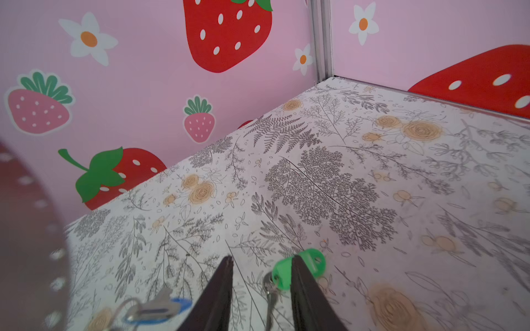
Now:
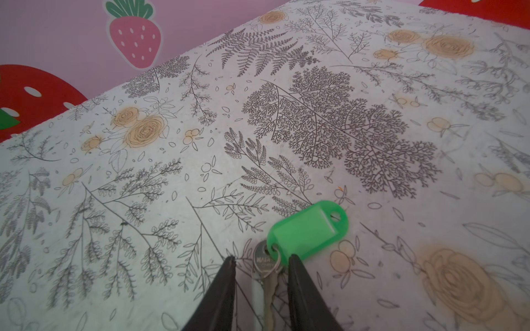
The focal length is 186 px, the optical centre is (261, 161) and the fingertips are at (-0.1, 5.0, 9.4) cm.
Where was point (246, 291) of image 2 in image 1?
[257, 305]
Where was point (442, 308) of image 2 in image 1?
[379, 328]
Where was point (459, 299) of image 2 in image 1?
[393, 323]
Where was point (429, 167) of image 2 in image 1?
[388, 229]
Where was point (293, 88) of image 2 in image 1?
[301, 163]
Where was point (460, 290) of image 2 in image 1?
[394, 317]
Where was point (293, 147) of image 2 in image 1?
[295, 208]
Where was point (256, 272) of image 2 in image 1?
[264, 293]
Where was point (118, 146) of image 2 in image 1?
[185, 202]
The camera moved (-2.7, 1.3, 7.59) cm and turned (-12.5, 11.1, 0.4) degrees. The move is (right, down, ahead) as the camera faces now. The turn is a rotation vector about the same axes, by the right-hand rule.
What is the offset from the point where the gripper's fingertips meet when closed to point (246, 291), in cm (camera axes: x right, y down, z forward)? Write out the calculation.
Match in image 1: (257, 305)
Lens distortion: small, but non-square pixels can throw off triangulation
Depth by eye ≈ 9.7 cm
Right of the camera ≈ -0.8 cm
Down from the camera ≈ 6.4 cm
From the fingertips = (right, down, depth) − fingertips = (-0.8, 6.4, 9.7) − (-0.1, 5.0, 9.4) = (-0.7, 1.4, 0.3) cm
Would closing now pinch that exact spot? maybe
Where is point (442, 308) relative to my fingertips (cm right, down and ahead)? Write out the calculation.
Match in image 1: (379, 328)
Lens distortion: small
Without the rotation = (379, 328) rotated by (12.5, -11.1, -0.4) degrees = (322, 255)
Shift in x = 322 − 442 = -120 px
Pixels from centre = 322 − 261 = 61 px
Depth = (focal length × move right − pixels from centre × move ahead) / shift = (186 × (-2.7) − 61 × 7.59) / (-120) = (-502.2 − 462.99) / (-120) = -965.19 / (-120) = 8.0 cm
Right of the camera ≈ 7.8 cm
Down from the camera ≈ 6.0 cm
From the fingertips = (right, down, depth) − fingertips = (7.8, 6.0, 8.0) − (-0.1, 5.0, 9.4) = (7.9, 1.0, -1.4) cm
Would closing now pinch that exact spot? no
